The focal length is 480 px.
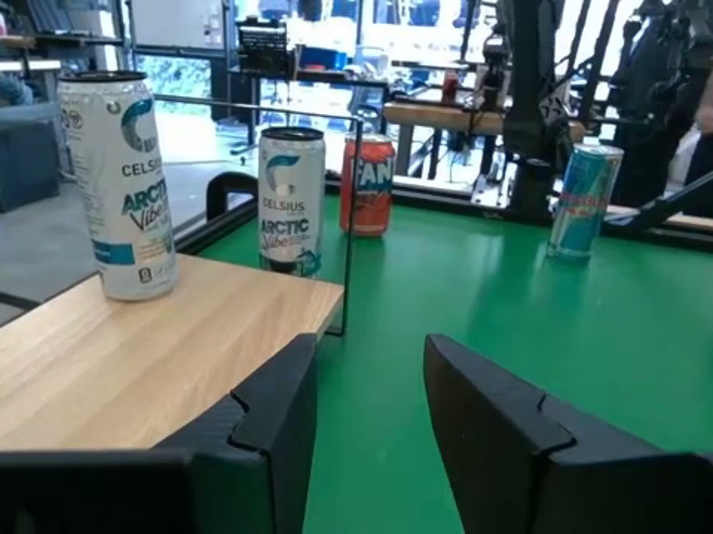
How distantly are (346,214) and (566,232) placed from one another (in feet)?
0.927

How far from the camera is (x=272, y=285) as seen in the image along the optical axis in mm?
403

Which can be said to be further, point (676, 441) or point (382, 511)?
point (676, 441)

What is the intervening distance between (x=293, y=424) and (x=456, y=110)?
2314 mm

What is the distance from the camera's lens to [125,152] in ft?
1.006

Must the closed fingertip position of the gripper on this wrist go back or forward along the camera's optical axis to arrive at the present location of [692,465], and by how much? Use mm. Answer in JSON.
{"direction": "back", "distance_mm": 70}

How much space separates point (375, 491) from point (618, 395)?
225 millimetres

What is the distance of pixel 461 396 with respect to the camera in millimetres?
85

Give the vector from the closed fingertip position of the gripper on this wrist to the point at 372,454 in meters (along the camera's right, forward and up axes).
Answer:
(0.006, 0.197, -0.100)

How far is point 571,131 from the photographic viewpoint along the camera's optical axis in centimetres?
73.9

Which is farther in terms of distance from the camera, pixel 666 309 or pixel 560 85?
pixel 560 85

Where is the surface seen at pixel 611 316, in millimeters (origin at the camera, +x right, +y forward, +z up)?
(261, 509, -51)

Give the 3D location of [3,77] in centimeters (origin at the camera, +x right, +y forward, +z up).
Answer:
(-266.9, 345.7, 143.4)

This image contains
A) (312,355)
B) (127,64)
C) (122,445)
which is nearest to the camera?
(312,355)

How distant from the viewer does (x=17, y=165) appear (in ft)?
10.616

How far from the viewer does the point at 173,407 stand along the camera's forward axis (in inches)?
10.24

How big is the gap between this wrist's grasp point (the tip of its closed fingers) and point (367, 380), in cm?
27.6

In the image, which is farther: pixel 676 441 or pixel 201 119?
pixel 201 119

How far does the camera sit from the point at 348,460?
300 mm

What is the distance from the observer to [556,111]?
66.6cm

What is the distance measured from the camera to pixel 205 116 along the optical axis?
5.039m

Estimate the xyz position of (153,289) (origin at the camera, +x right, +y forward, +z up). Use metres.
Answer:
(-0.155, 0.358, -0.018)

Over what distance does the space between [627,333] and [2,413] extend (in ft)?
1.670

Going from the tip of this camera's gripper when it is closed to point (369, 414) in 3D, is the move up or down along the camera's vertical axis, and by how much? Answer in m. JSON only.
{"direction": "down", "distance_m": 0.085}

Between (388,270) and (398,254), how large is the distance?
57 millimetres

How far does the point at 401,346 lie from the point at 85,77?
0.313m

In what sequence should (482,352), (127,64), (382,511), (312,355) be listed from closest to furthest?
(312,355) < (382,511) < (482,352) < (127,64)
